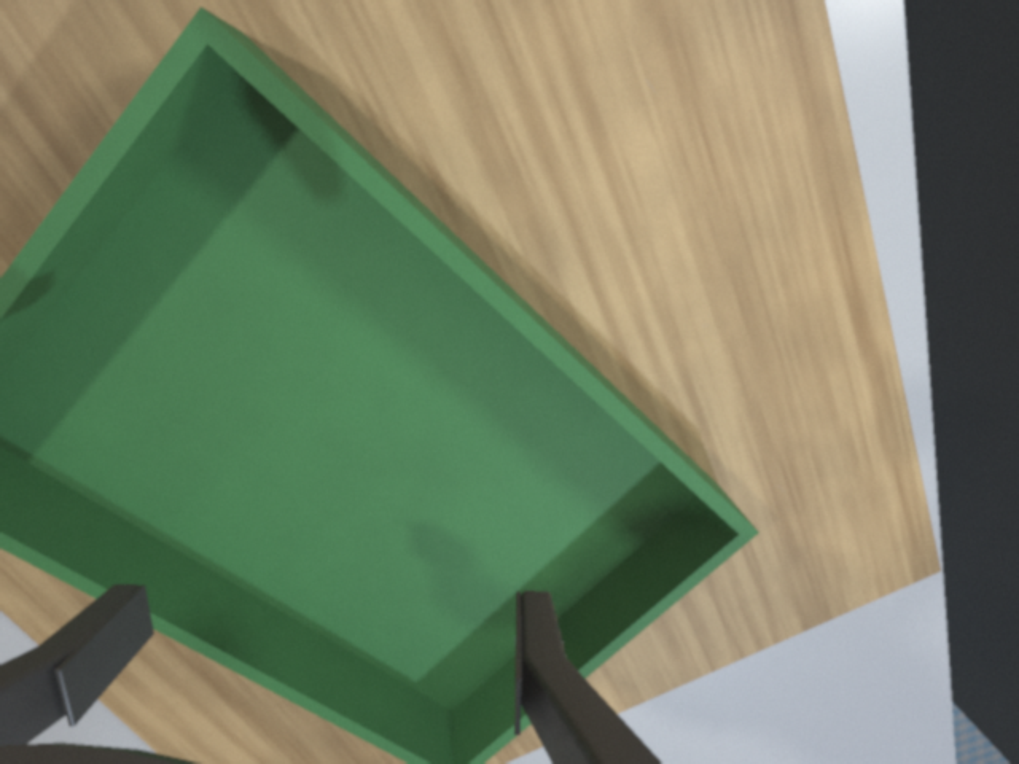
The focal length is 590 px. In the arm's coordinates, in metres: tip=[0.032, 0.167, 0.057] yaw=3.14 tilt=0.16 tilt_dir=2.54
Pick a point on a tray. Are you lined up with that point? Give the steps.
Tray: pixel (322, 422)
Where the gripper would land: (372, 431)
Error right in the image ≈ -0.017 m
Error up in the image ≈ 0.005 m
Image right, in the arm's axes = (cos(yaw), sin(yaw)) = (cos(3.14), sin(3.14)) = (-1.000, 0.002)
Image up, in the arm's axes = (-sin(yaw), cos(yaw)) = (-0.002, -1.000)
Move = error right × image right + error up × image up = -0.017 × (-1.000, 0.002) + 0.005 × (-0.002, -1.000) = (0.017, -0.005) m
New position = tip + move = (0.032, 0.167) + (0.017, -0.005) = (0.049, 0.162) m
Distance to move = √(0.017² + (-0.005)²) = 0.018 m
Lined up (within 0.02 m)? 0.018 < 0.02, so yes
